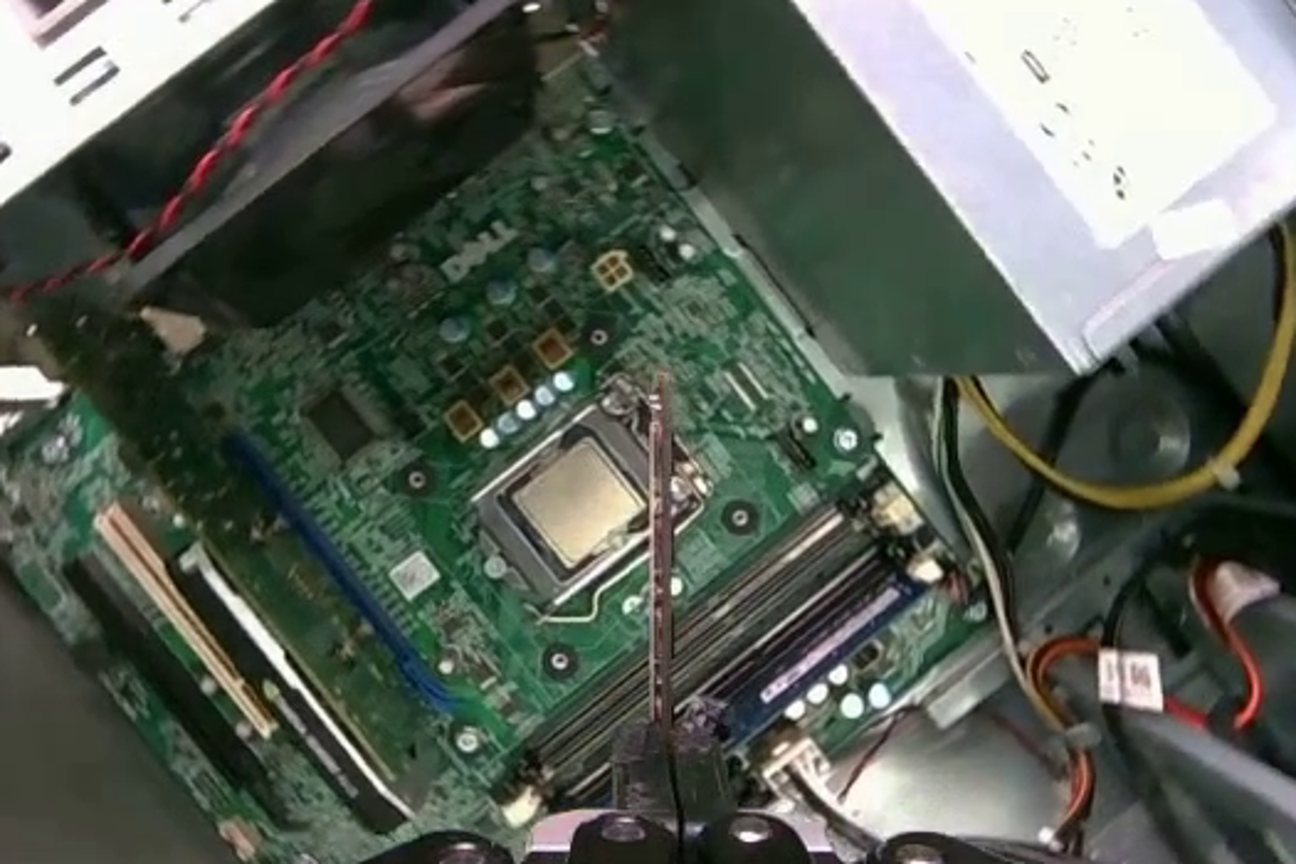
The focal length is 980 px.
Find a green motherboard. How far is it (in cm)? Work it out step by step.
Pixel: (388, 490)
Endpoints: (101, 679), (808, 361)
Size in pixels = sqrt((808 - 101)^2 + (679 - 361)^2) = 775 px
Real size: about 25.1 cm
Distance from the camera = focal length * real size / size in pixels = 980 * 25.1 / 775 = 31.7 cm
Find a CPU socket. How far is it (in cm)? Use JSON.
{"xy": [564, 514], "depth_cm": 31.4}
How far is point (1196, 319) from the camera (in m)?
0.318
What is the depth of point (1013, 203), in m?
0.182
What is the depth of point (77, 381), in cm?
24.5
